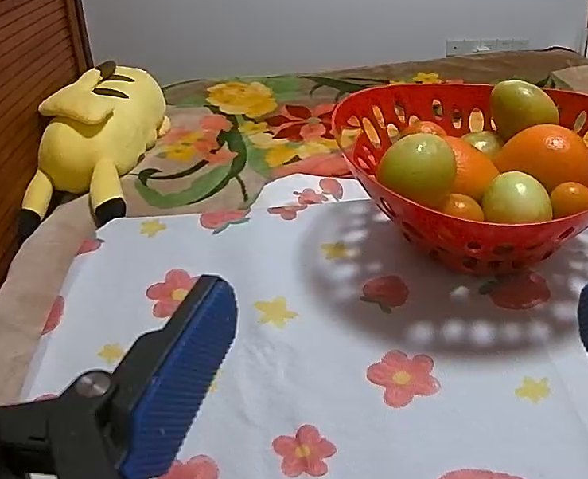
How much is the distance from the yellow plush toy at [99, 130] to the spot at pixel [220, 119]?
15.5 in.
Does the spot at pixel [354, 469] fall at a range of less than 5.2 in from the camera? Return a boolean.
False
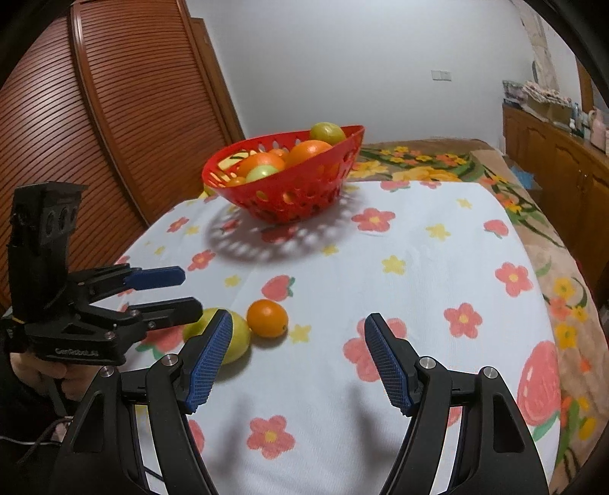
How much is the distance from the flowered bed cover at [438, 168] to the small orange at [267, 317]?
42.5 in.
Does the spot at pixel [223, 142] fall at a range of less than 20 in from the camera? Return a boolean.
False
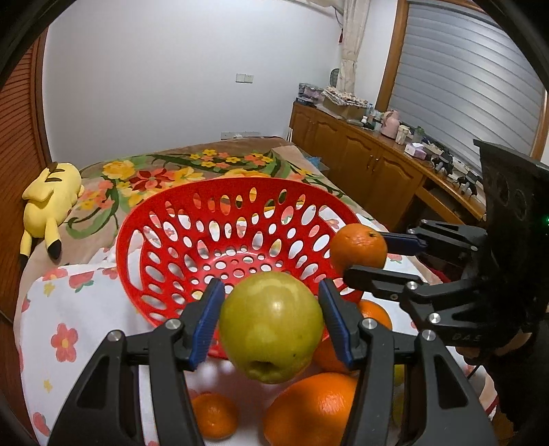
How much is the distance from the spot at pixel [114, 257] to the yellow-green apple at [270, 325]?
21.6 in.
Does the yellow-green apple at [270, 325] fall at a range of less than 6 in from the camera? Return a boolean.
True
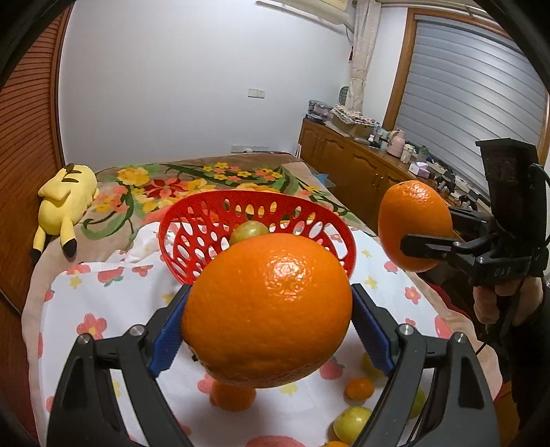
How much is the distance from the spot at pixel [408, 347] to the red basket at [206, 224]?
12.0 in.
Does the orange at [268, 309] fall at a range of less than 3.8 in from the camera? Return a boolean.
True
